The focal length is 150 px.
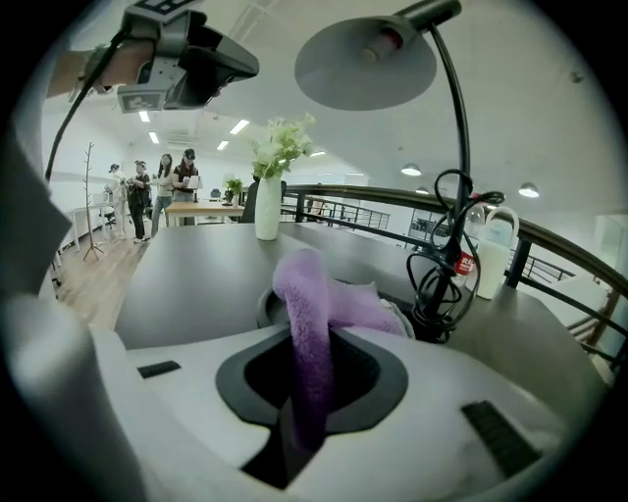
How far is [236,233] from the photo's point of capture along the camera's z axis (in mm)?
458

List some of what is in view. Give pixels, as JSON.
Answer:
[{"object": "coiled cable", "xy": [441, 265]}, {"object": "cloth", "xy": [309, 313]}, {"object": "shade", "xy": [365, 66]}, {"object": "thin stem", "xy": [463, 146]}]

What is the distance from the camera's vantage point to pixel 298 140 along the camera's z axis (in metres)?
0.29

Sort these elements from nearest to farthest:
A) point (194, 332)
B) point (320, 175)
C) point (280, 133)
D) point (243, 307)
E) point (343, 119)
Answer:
point (194, 332) < point (243, 307) < point (280, 133) < point (343, 119) < point (320, 175)

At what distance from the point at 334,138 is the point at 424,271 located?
3784 millimetres

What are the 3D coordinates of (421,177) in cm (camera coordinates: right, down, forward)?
(435.7, -284.0, 497.1)

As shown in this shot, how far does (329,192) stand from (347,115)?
3.44 m

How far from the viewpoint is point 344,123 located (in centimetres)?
293.3

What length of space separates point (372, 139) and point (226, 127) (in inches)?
191.76

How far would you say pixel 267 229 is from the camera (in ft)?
1.38

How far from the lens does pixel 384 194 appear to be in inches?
28.15

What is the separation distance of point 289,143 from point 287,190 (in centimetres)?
100.3

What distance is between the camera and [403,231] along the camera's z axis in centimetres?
714.6

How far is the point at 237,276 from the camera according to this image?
23.1 centimetres

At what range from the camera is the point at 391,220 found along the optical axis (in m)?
7.38

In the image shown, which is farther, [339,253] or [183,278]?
[339,253]

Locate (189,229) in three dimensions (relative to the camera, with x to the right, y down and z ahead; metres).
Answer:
(-0.427, -0.060, 0.418)

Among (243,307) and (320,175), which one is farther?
(320,175)
